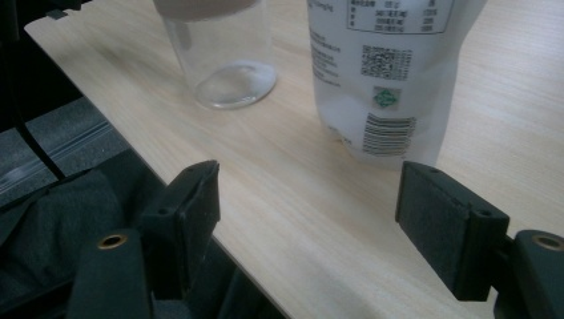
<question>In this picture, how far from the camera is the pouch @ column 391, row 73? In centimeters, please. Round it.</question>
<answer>Around 13 cm.</answer>
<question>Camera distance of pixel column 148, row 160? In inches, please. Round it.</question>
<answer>Around 9 in.</answer>
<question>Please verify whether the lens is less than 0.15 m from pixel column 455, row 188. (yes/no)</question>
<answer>Yes.</answer>
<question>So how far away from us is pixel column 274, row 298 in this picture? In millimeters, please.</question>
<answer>Around 140 mm.</answer>
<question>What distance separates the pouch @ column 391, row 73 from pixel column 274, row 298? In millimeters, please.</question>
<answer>Around 120 mm.</answer>
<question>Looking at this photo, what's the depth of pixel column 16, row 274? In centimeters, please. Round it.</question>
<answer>Around 27 cm.</answer>
